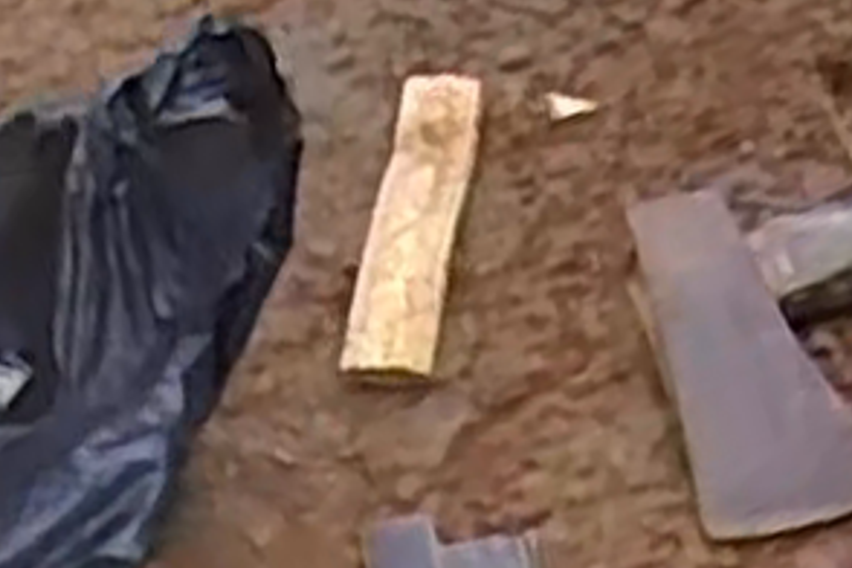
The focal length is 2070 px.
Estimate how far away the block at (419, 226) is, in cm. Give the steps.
Endpoints: (446, 73), (383, 380)
Physical size ≈ 11.6 cm
Apparent size = √((446 - 383)² + (380 - 73)²) = 313 px
Distance = focal length × physical size / apparent size = 2070 × 11.6 / 313 = 76.7 cm
